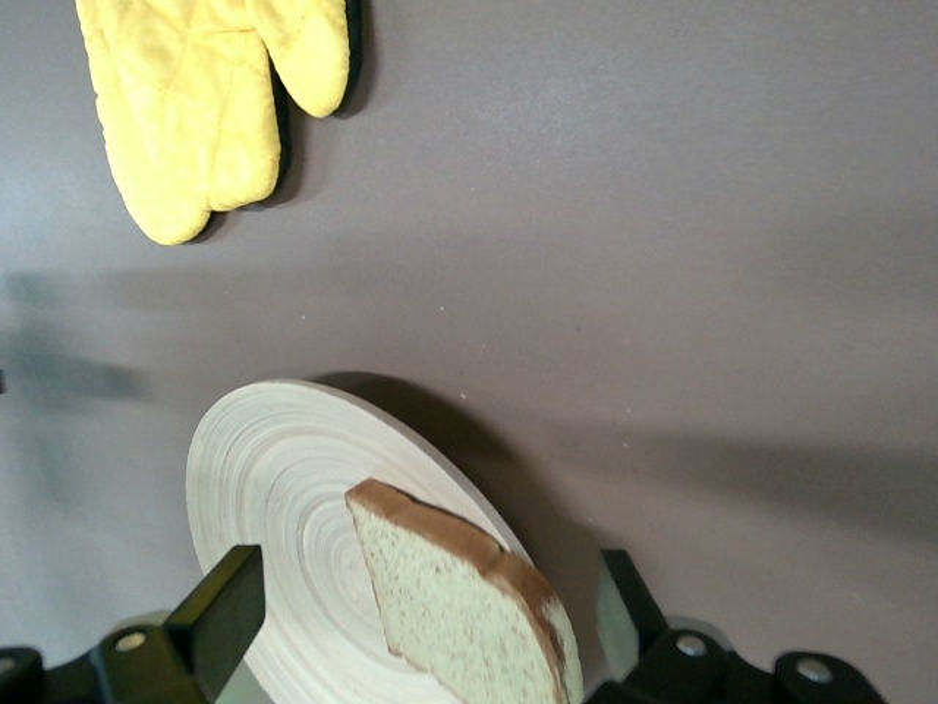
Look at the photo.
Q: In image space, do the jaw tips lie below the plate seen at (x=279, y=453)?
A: Yes
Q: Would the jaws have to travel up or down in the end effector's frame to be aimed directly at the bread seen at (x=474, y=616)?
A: Down
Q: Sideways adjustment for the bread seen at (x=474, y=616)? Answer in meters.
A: 0.012 meters to the right
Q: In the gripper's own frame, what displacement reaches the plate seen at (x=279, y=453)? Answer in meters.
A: 0.112 meters to the left / 0.028 meters down / 0.201 meters forward
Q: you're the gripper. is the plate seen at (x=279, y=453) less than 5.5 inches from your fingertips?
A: No
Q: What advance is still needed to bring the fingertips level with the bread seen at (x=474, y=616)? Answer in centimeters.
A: 10.2 centimeters
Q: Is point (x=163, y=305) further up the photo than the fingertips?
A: Yes
